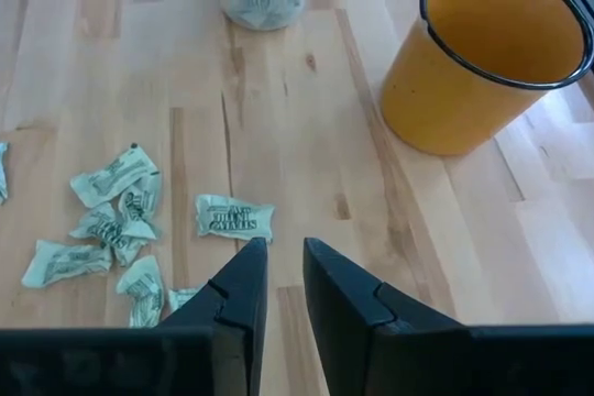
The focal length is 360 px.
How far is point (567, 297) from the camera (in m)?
0.25
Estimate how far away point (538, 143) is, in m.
0.31
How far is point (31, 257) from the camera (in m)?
0.24
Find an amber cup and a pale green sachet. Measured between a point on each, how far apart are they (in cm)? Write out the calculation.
Amber cup: pixel (494, 51), depth ≈ 28.0 cm
Pale green sachet: pixel (61, 262), depth ≈ 23.5 cm
Difference across the image ≈ 35.4 cm
Depth difference = 28.0 - 23.5 = 4.5 cm
Straight-line distance = sqrt(difference across the image^2 + depth difference^2) = sqrt(35.4^2 + 4.5^2) = 35.7 cm
